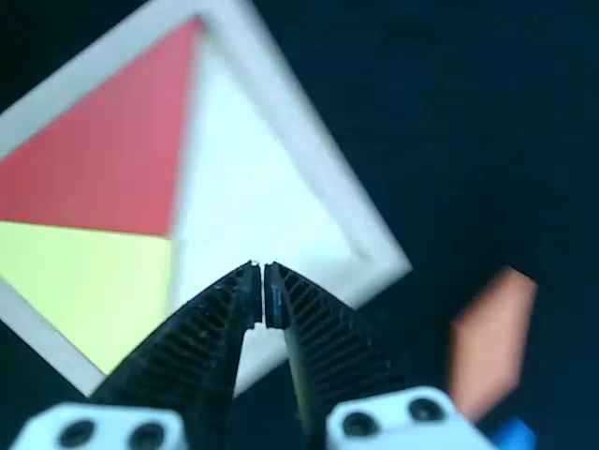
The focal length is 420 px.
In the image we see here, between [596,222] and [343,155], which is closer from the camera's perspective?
[343,155]

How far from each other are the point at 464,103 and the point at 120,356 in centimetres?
16.1

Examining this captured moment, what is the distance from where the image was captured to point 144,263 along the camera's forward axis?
0.152 metres

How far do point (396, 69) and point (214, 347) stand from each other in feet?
0.383

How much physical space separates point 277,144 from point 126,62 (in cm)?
5.5

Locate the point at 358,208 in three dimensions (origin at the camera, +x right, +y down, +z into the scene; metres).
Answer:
(0.025, -0.004, 0.162)

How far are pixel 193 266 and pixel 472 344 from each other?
12.2 cm

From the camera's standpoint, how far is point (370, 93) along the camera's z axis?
0.512ft

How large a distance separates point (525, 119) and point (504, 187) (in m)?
0.028

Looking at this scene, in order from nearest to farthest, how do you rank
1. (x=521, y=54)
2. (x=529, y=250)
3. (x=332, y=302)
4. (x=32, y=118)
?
(x=332, y=302), (x=32, y=118), (x=521, y=54), (x=529, y=250)

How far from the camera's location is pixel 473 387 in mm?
189

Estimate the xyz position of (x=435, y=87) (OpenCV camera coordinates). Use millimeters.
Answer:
(53, -49, 160)

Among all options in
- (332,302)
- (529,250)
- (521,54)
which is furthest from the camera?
(529,250)

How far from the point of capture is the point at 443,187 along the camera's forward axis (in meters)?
0.170

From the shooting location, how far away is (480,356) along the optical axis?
186 millimetres

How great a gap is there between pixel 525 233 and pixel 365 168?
0.079 m

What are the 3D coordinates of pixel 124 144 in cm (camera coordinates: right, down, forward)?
(-5.6, -2.5, 14.2)

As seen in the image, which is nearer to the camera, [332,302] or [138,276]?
[332,302]

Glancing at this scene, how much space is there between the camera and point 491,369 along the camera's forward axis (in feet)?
0.621

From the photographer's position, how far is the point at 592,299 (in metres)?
0.198

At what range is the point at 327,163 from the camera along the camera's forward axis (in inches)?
6.13

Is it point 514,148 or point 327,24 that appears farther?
point 514,148

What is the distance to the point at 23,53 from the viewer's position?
133 mm
